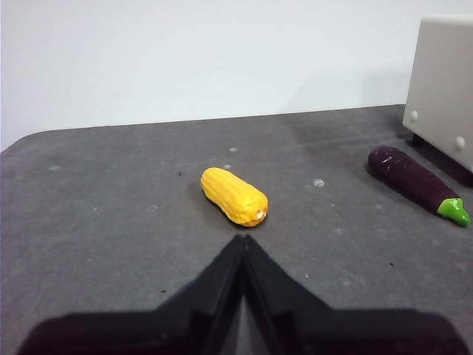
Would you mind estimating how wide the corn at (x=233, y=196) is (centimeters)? Roughly 4.5 centimeters.
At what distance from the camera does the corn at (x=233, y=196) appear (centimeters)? Roughly 38.2 centimeters.
